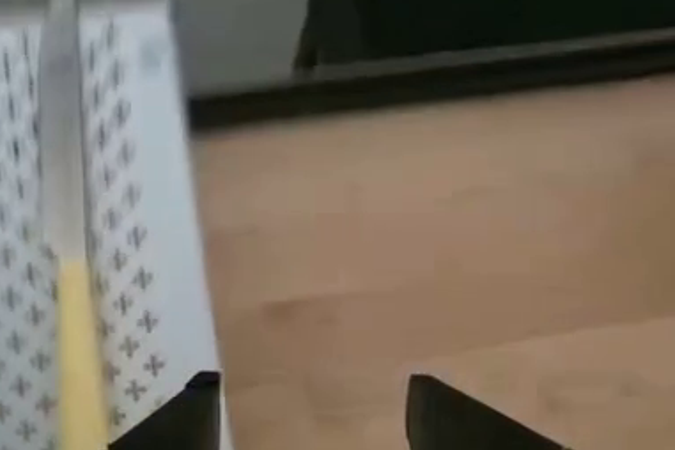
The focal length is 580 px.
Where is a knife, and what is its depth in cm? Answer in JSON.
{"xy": [82, 426], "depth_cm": 19.1}
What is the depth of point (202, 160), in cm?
34.4
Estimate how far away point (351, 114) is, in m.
0.349
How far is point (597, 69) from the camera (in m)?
0.354
